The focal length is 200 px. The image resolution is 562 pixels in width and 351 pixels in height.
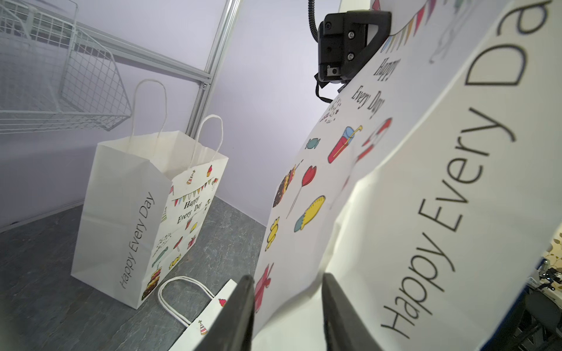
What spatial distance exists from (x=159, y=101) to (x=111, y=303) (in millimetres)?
506

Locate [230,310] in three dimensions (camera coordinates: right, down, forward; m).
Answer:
(-0.019, 0.047, 0.072)

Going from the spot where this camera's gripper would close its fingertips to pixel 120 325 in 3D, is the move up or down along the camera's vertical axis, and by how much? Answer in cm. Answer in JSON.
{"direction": "down", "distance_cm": 20.4}

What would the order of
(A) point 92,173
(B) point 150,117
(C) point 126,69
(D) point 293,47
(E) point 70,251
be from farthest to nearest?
(D) point 293,47 > (B) point 150,117 > (C) point 126,69 > (E) point 70,251 > (A) point 92,173

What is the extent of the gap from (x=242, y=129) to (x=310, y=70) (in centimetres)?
32.4

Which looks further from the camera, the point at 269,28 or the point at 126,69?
the point at 269,28

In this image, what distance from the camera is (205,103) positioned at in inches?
30.97

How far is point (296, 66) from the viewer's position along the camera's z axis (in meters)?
0.704

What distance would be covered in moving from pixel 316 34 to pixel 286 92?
1.575ft

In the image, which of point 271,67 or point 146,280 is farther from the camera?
point 271,67

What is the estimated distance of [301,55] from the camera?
693 millimetres

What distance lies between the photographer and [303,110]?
0.725 metres

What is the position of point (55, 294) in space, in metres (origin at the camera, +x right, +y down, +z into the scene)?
(-0.399, 0.198, 0.344)

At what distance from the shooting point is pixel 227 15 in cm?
69.2

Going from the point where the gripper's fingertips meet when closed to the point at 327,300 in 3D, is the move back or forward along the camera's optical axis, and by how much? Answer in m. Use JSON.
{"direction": "back", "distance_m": 0.020}

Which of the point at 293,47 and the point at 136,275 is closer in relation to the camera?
the point at 136,275

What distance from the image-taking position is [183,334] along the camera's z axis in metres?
0.378

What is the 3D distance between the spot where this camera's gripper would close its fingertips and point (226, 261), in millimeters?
539

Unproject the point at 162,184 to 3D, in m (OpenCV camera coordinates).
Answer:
(-0.197, 0.018, 0.319)

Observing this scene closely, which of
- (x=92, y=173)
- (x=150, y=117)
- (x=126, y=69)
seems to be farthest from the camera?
(x=150, y=117)

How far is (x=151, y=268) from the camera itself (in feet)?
1.214

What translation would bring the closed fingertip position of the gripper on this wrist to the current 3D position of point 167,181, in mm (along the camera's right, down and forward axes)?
(-186, -37, 221)

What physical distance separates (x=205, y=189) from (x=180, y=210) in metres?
0.084

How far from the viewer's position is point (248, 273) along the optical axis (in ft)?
1.885

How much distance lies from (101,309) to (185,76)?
2.032 feet

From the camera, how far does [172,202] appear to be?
1.133ft

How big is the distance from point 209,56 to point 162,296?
71.9 cm
